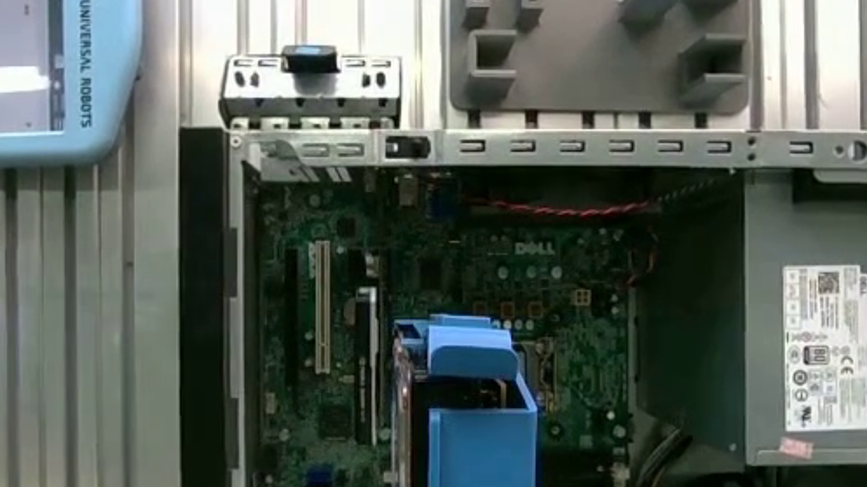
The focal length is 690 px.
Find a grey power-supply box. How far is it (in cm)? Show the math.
Location: (806, 330)
Edges: (772, 171), (776, 463)
Apparent size = sqrt((776 - 772)**2 + (463 - 171)**2) = 292 px
Actual size ~ 13.6 cm
Depth = focal length * actual size / apparent size = 690 * 13.6 / 292 = 32.1 cm
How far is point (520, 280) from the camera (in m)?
0.458
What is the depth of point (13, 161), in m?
0.436
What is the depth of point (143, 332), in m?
0.470
